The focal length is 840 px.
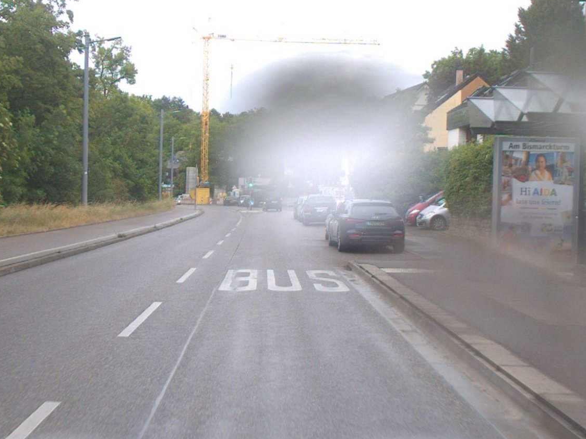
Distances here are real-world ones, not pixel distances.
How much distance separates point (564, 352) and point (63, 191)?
36586mm

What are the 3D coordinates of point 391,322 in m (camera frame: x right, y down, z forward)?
(1.22, 1.22, 10.66)

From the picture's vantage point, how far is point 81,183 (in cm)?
4136

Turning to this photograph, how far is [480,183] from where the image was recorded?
27.4 m

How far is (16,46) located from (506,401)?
38646 millimetres

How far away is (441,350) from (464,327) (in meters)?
0.44

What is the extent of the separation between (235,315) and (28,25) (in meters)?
34.2

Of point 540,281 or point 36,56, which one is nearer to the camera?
point 540,281

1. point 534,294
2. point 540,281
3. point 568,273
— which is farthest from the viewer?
point 540,281

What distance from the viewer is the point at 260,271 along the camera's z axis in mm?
17738

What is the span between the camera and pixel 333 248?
26456mm

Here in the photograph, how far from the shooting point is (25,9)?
42.5 meters

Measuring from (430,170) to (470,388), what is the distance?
40052 millimetres

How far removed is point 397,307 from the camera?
12.0 metres

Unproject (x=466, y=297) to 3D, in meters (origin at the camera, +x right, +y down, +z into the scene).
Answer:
(2.36, 1.01, 11.74)

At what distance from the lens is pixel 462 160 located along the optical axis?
3022cm

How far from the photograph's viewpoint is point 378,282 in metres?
14.4

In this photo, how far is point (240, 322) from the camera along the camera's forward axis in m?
10.3

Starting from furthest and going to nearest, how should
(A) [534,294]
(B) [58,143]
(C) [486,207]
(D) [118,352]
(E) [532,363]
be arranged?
(B) [58,143] → (C) [486,207] → (A) [534,294] → (D) [118,352] → (E) [532,363]

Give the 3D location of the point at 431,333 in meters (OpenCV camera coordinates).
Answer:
(1.56, 1.23, 9.75)

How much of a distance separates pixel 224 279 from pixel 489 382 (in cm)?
932

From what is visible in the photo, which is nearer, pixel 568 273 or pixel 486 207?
pixel 568 273

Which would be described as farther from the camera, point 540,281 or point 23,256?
point 23,256
